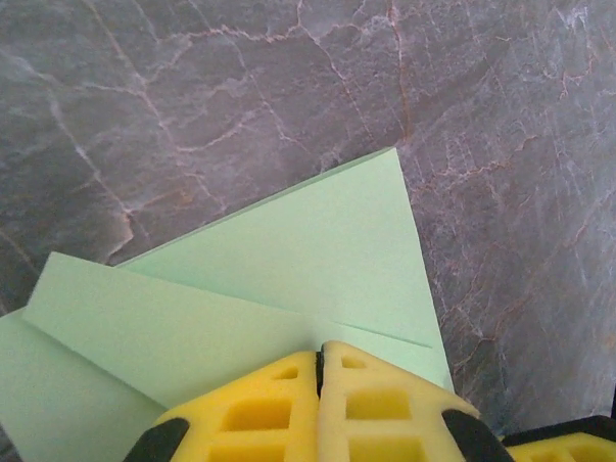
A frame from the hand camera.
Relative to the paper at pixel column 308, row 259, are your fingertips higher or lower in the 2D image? Lower.
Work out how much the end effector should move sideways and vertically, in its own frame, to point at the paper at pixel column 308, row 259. 5 millimeters to the left / 23 millimeters up.
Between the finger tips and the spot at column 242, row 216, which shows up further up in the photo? The spot at column 242, row 216.
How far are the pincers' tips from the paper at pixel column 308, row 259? About 26 millimeters.
